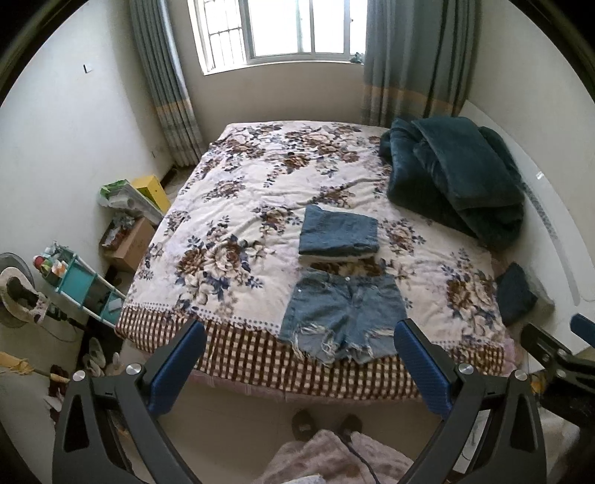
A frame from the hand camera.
**Tell me the distance from the viewpoint to the point at column 402, row 379. (in centimeters)**
About 32.3 centimetres

**What is the distance between the camera and the point at column 195, row 250 (centimeters)?**
About 49.6 centimetres

**What depth does the camera see the point at column 220, row 174 at (centimeters)?**
About 66.7 centimetres

**Assess if the point at column 481, row 345 is at a larger distance from the camera than the point at column 455, row 182. Answer yes or no.**
No

